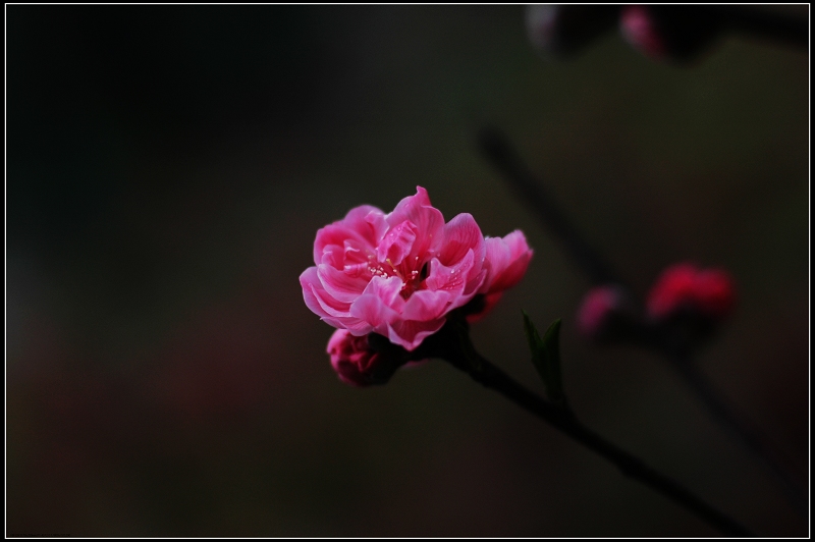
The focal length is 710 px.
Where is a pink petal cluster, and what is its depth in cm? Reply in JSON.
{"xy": [405, 270], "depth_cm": 10.8}
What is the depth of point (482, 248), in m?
0.101
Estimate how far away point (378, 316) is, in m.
0.100
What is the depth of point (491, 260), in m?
0.104
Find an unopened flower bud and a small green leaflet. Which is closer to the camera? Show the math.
Unopened flower bud: at (670, 30), depth ~ 15.6 cm
Small green leaflet: at (546, 358), depth ~ 10.4 cm
Depths: 10.4 < 15.6
Closer to the camera: small green leaflet
